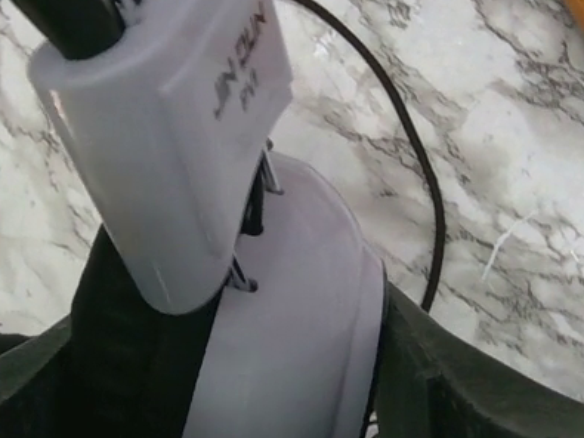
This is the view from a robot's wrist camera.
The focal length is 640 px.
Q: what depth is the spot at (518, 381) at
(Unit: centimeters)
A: around 8.7 centimeters
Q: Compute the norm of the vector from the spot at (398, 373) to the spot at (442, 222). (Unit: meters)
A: around 0.211 meters
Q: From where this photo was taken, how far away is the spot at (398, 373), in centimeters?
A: around 10.3 centimeters
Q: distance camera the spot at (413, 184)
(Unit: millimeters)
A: around 309 millimeters
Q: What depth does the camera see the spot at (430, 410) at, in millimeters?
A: around 82 millimeters
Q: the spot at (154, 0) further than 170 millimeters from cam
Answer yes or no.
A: no
